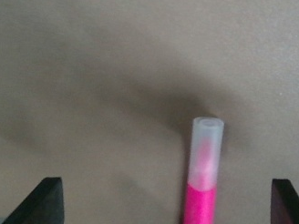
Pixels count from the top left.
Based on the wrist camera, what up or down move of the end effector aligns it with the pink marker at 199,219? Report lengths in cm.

Down by 2.1 cm.

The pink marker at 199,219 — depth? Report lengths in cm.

18.8 cm.

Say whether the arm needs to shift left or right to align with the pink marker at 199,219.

Right.

